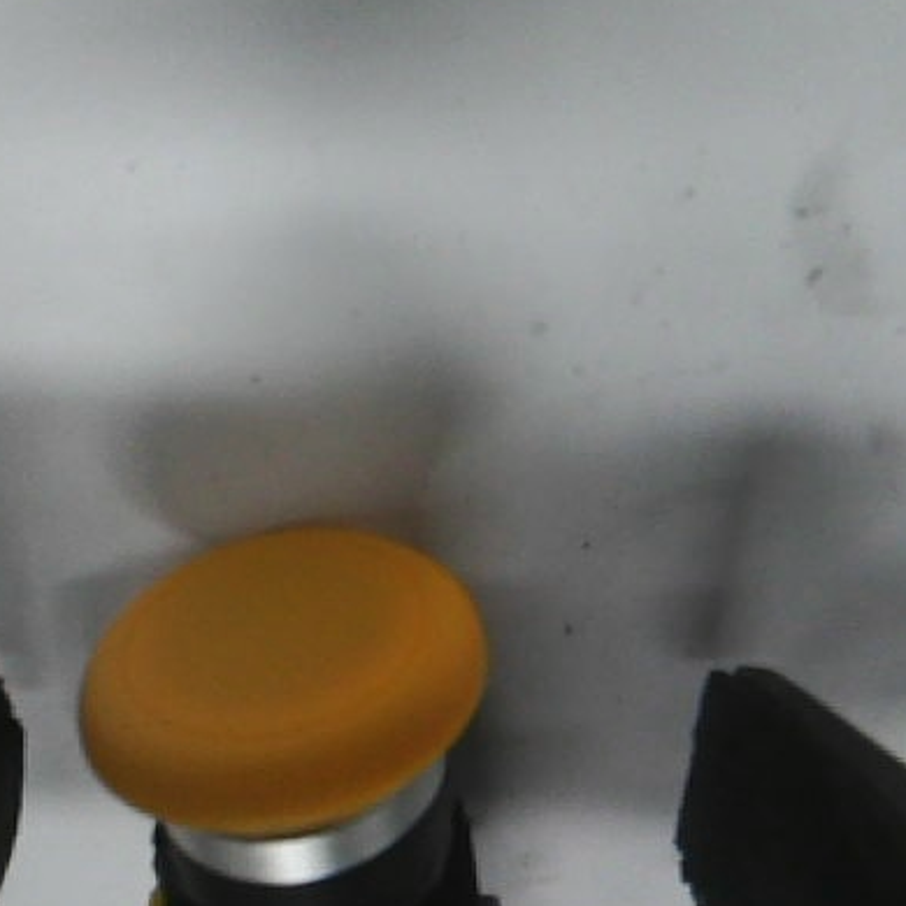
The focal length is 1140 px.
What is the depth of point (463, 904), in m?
0.116
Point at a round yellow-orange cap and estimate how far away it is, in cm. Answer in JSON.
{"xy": [286, 679], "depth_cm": 10.0}
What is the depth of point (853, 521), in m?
0.124
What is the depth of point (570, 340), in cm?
11.4
